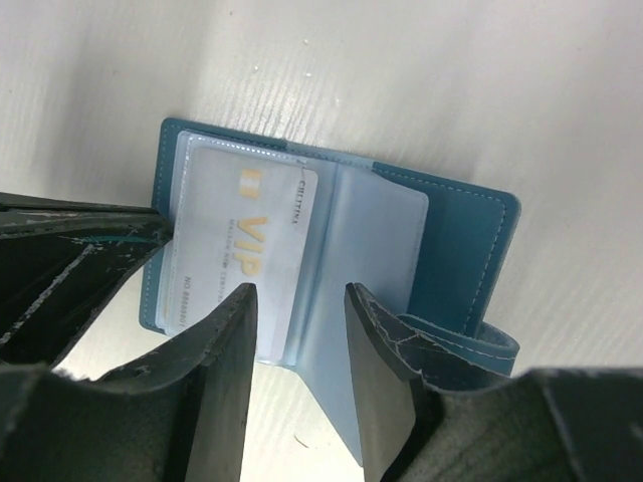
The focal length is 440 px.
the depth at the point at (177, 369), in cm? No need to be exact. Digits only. 8
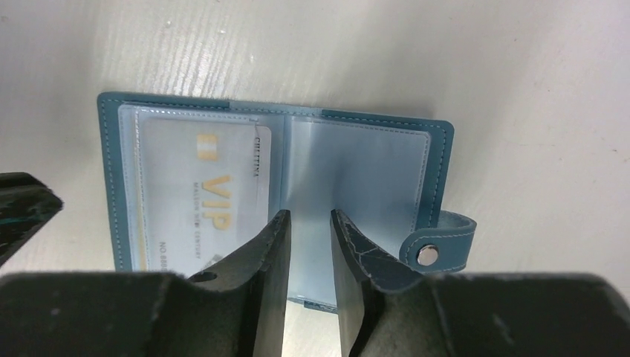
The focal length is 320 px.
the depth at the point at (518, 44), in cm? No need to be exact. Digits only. 15
